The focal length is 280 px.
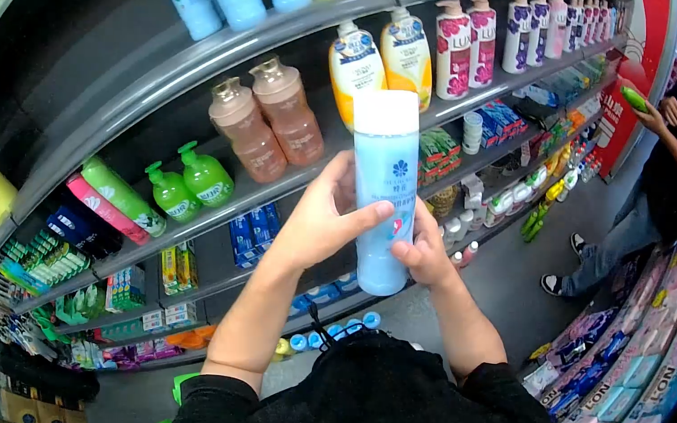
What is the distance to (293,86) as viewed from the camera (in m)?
0.42

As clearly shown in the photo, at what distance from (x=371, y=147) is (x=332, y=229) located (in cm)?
7.9

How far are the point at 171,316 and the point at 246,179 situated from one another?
0.81 metres

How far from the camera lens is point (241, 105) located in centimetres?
39.3

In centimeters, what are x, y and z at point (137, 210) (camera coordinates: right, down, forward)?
(-41.7, 1.0, 46.6)

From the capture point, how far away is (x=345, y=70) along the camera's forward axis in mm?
418

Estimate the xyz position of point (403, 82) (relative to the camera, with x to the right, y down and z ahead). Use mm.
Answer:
(130, -245, 480)

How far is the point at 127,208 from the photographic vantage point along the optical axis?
0.44m

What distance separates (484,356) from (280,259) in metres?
0.33

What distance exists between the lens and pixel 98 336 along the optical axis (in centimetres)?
89.4

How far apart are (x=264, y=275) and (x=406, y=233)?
0.15 m

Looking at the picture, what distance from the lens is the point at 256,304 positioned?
279 mm

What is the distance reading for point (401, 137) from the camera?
0.23 m

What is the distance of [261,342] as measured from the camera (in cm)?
30.6

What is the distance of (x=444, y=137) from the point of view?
77.7 centimetres

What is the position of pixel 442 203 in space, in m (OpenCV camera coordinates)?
(0.384, -0.022, 0.972)
